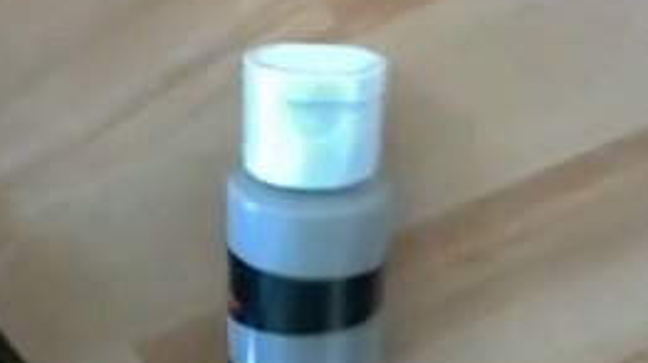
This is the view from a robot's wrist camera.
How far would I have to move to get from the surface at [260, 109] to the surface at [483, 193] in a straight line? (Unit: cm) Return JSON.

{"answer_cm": 5.9}

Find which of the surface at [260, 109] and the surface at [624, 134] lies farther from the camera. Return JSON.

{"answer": "surface at [624, 134]"}

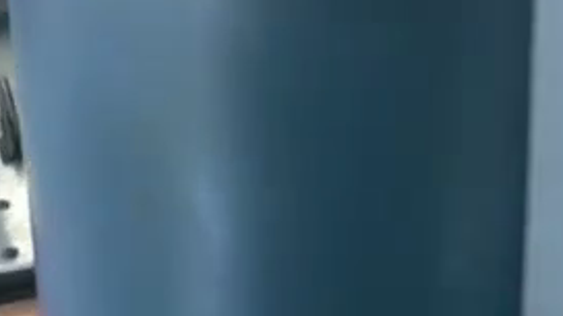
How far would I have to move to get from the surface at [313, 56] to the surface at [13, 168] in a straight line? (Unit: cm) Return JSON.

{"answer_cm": 43.5}

